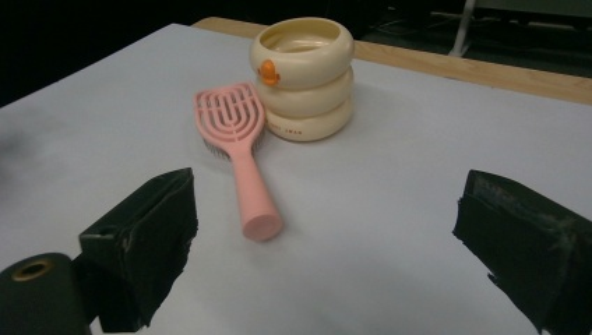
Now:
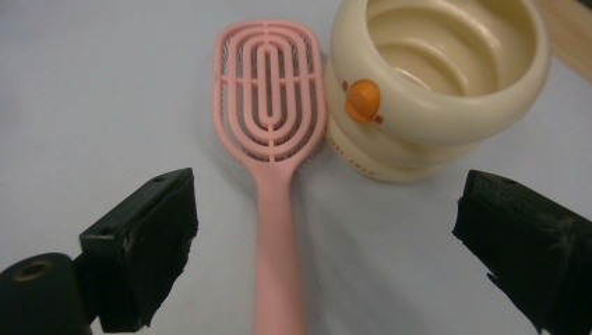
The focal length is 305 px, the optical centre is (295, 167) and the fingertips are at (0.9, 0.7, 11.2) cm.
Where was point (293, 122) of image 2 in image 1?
[245, 119]
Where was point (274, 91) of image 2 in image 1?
[231, 110]
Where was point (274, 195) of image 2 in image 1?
[243, 159]
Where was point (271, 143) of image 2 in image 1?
[234, 131]
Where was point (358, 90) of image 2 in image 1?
[263, 67]
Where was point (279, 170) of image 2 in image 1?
[243, 144]
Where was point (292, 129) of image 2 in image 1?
[245, 122]
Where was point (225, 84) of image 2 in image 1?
[202, 112]
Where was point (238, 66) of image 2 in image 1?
[207, 104]
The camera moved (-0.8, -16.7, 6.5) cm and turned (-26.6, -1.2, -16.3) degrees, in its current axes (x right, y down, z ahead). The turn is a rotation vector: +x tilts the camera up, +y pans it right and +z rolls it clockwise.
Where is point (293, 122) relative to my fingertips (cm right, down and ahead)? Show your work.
In image 1: (245, 119)
Lens distortion: small
With the camera's turn undone = (245, 119) rotated by (26.6, 1.2, 16.3) degrees = (283, -64)
Parallax in y = -64 - 122 = -186 px
Pixels from centre = -64 - 167 = -231 px
Depth = (focal length · move down - pixels from centre · move ahead) / parallax = (305 · (-16.7) - (-231) · 6.5) / (-186) = (-5093.5 - (-1501.5)) / (-186) = -3592 / (-186) = 19.3 cm
Right of the camera = (x - centre x) · depth / focal length = (293 - 295) · 19.3 / 305 = -0.1 cm
Down from the camera = (y - centre y) · depth / focal length = (122 - 167) · 19.3 / 305 = -2.8 cm
Offset = (right, down, depth) - fingertips = (-0.1, -2.8, 19.3) - (0.9, 0.7, 11.2) = (-1.0, -3.5, 8.1) cm
Between the fingers? no
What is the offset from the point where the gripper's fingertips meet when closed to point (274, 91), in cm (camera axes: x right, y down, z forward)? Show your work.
In image 1: (231, 110)
Lens distortion: small
With the camera's turn undone = (231, 110) rotated by (26.6, 1.2, 16.3) degrees = (269, -83)
Parallax in y = -83 - 91 = -174 px
Pixels from centre = -83 - 167 = -250 px
Depth = (focal length · move down - pixels from centre · move ahead) / parallax = (305 · (-16.7) - (-250) · 6.5) / (-174) = (-5093.5 - (-1625)) / (-174) = -3468.5 / (-174) = 19.9 cm
Right of the camera = (x - centre x) · depth / focal length = (274 - 295) · 19.9 / 305 = -1.4 cm
Down from the camera = (y - centre y) · depth / focal length = (91 - 167) · 19.9 / 305 = -5.0 cm
Offset = (right, down, depth) - fingertips = (-1.4, -5.0, 19.9) - (0.9, 0.7, 11.2) = (-2.3, -5.7, 8.7) cm
Between the fingers? no
